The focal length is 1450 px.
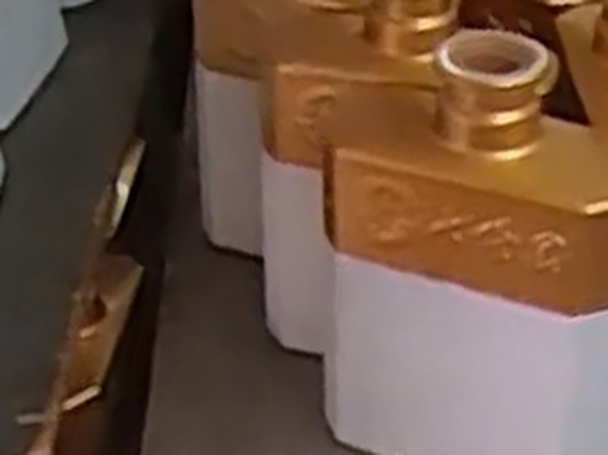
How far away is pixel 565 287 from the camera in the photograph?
47.1 cm

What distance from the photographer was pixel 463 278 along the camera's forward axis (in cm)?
48.9

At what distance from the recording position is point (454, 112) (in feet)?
1.551

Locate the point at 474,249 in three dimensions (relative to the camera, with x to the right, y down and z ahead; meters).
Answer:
(0.057, 0.007, 0.483)

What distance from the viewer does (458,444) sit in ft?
1.801

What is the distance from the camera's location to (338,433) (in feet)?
1.838

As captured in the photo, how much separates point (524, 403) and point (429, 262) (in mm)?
79

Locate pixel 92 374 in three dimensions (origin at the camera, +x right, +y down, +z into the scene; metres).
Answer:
(-0.095, 0.067, 0.673)

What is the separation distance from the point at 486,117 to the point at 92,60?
1.533 ft

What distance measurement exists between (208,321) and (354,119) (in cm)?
15.3

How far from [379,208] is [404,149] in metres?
0.022

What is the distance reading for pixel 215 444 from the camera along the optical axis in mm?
579

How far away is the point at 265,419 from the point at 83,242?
6.85 inches

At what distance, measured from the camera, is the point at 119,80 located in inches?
34.87

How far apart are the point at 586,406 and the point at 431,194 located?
11.4 centimetres

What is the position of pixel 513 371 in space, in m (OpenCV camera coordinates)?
(0.077, 0.053, 0.525)

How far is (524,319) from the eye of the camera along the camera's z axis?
50.6 centimetres

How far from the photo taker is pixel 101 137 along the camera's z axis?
92.0cm
